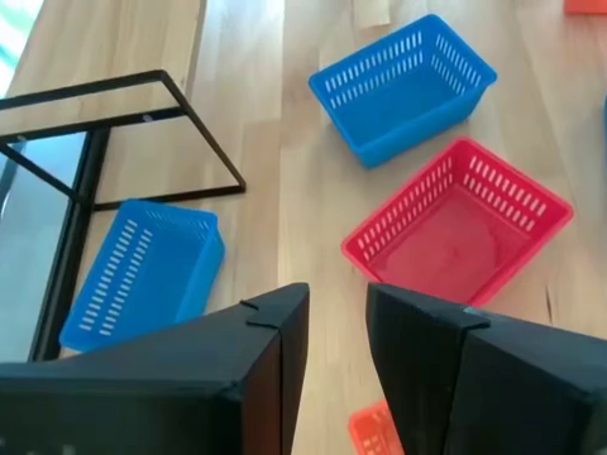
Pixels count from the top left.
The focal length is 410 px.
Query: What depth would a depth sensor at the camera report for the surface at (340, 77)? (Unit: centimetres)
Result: The camera is 45.2 centimeters from the surface at (340, 77).
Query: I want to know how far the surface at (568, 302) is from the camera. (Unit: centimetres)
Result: Maybe 34.6 centimeters.
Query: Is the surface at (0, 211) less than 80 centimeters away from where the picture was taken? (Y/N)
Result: N
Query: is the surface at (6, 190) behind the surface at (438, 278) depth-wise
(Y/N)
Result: Y
